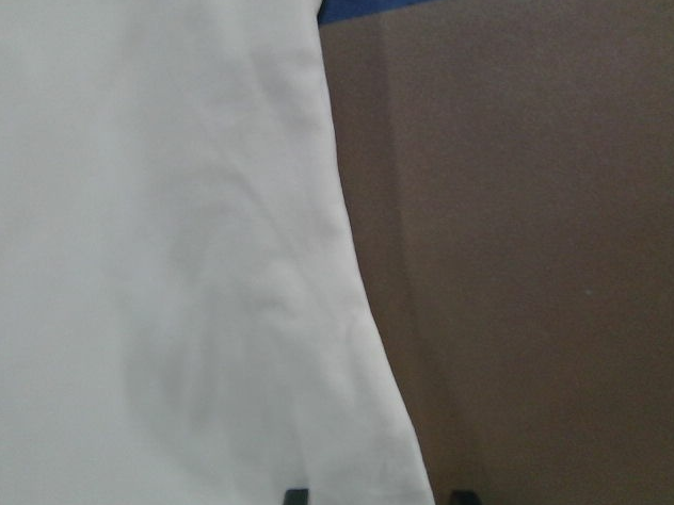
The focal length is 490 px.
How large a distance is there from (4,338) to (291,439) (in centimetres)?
12.4

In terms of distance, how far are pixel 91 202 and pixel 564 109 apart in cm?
16.7

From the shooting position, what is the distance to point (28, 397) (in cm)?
19.3

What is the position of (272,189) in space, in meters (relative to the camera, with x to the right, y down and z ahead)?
(-0.022, -0.021, 0.165)

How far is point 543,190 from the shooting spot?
150 mm

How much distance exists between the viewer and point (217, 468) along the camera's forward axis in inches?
6.79

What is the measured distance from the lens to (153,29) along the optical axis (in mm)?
175

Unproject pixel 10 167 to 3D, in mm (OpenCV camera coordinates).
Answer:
(-129, -33, 194)

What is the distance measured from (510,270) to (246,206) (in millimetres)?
88

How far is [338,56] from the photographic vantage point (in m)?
0.166

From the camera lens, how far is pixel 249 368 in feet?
0.547

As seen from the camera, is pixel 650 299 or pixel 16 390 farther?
pixel 16 390

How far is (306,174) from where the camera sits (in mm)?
162

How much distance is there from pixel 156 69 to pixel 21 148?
6.6 centimetres

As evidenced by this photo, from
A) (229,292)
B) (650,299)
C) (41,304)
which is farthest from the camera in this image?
(41,304)

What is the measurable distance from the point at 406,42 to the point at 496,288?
8.5 cm

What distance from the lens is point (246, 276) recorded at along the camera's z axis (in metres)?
0.167

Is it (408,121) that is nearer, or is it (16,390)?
(408,121)

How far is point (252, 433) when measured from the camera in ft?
0.553

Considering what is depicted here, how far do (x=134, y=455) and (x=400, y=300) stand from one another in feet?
0.371

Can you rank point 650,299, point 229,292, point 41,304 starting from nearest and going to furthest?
point 650,299
point 229,292
point 41,304

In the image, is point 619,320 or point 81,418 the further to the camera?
point 81,418

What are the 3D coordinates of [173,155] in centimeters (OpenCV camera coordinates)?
(-5.8, -3.4, 17.4)
